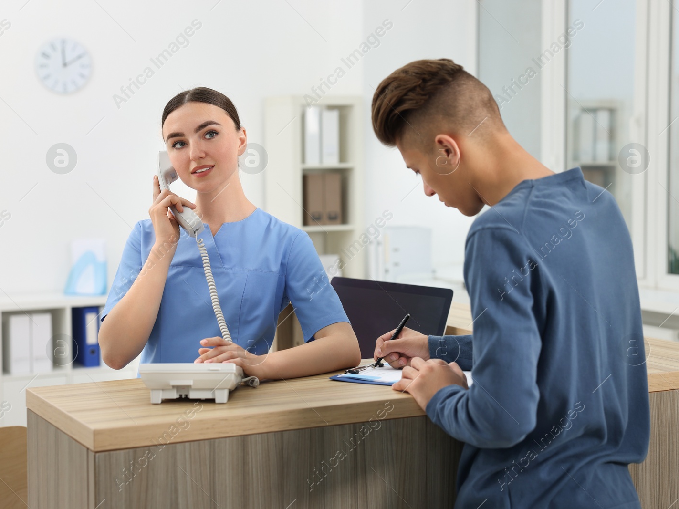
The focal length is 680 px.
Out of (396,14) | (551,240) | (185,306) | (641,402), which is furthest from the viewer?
(396,14)

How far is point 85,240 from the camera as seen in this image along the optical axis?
3900 millimetres

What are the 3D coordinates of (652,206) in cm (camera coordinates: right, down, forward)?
(150, -23, 324)

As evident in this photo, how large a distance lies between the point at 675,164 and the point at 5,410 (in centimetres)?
347

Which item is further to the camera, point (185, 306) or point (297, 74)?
point (297, 74)

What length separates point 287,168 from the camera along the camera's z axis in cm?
424

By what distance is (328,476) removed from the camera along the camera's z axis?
1.11 meters

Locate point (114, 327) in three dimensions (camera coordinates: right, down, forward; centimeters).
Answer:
(-43, 14, 131)

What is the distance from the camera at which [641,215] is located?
330cm

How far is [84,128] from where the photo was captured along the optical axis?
393 cm

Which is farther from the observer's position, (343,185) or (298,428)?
(343,185)

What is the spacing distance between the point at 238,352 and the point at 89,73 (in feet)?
10.7

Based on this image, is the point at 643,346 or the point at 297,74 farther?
the point at 297,74

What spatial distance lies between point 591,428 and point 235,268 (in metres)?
0.78

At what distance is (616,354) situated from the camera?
1028 millimetres

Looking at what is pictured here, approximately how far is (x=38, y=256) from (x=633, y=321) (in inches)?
139

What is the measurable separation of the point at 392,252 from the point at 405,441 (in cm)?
321

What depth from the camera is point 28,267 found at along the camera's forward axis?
12.6ft

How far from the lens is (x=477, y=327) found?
0.93 metres

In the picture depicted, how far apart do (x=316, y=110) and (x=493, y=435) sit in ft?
11.5

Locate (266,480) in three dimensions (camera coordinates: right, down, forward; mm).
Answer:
(-114, 351, 1057)

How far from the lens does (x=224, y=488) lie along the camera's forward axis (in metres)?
1.03

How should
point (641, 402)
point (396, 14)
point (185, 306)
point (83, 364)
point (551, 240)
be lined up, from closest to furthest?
point (551, 240) → point (641, 402) → point (185, 306) → point (83, 364) → point (396, 14)
